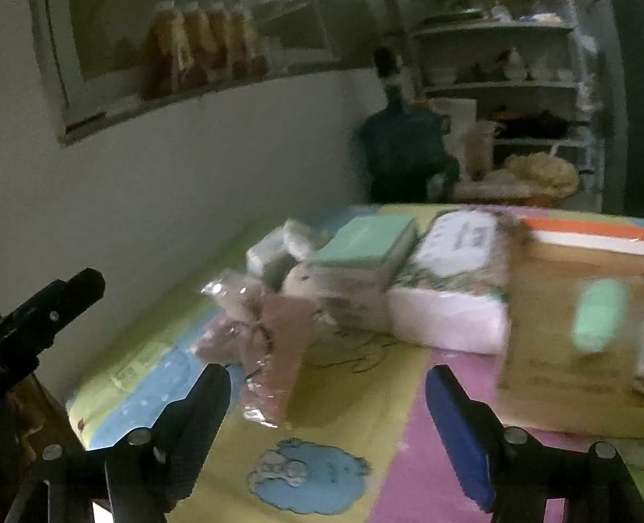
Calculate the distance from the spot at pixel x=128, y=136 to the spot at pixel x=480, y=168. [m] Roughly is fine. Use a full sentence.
A straight line from the spot at pixel x=128, y=136 to the spot at pixel x=480, y=168 would be 1.34m long.
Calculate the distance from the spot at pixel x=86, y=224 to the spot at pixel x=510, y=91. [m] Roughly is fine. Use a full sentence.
A straight line from the spot at pixel x=86, y=224 to the spot at pixel x=510, y=91 would be 2.16m long.
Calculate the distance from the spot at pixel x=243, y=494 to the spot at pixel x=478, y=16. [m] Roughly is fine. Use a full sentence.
A straight line from the spot at pixel x=243, y=494 to the spot at pixel x=478, y=16 would be 2.08m long.
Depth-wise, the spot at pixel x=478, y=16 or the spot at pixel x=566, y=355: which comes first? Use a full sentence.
The spot at pixel x=478, y=16 and the spot at pixel x=566, y=355 differ in depth, and the closer of them is the spot at pixel x=566, y=355.
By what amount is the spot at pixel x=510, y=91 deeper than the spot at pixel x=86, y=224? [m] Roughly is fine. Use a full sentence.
Measured from the camera, the spot at pixel x=510, y=91 sits behind the spot at pixel x=86, y=224 by 1.25m.
